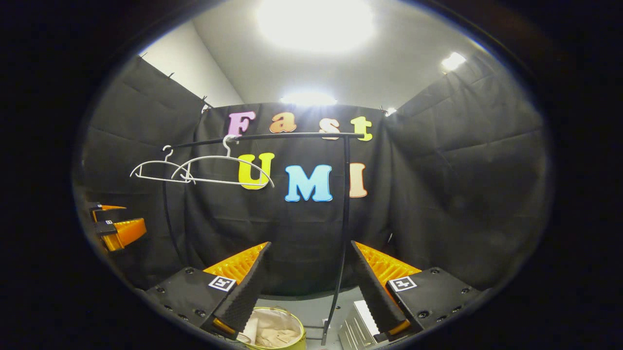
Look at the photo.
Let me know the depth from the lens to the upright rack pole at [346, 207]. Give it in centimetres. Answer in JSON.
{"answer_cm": 46.4}
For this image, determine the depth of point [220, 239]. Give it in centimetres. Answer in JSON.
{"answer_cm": 93.0}
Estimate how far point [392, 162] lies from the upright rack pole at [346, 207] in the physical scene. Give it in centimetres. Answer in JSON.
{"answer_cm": 87.2}
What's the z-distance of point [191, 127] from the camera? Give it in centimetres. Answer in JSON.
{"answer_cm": 105.5}
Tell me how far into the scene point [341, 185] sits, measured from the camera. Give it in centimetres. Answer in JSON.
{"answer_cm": 112.5}
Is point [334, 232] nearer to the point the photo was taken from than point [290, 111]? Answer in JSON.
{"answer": true}
